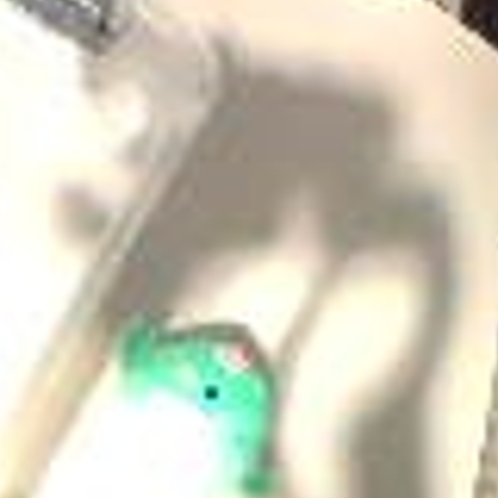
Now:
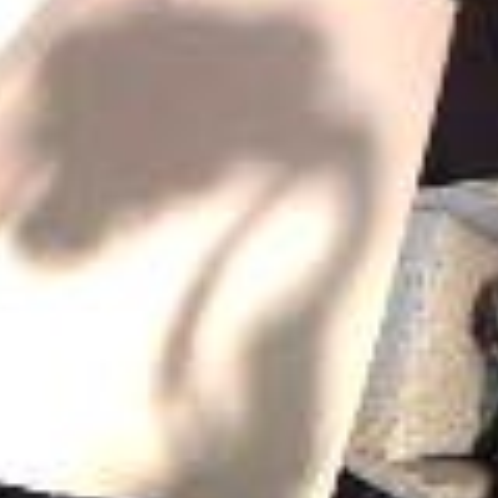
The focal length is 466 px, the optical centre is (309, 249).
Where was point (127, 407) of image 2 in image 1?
out of view
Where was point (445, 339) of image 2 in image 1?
out of view
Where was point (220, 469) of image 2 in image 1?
out of view
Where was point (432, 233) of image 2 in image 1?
out of view
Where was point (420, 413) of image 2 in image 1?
out of view
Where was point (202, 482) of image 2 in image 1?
out of view
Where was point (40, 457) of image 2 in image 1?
out of view
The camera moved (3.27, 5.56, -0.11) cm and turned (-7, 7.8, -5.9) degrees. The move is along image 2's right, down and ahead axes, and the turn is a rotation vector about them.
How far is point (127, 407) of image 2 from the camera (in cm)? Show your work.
Match in image 1: out of view, so can't triangulate
Depth ≈ 41.9 cm
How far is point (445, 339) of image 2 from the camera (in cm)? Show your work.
Match in image 1: out of view, so can't triangulate
Depth ≈ 116.2 cm
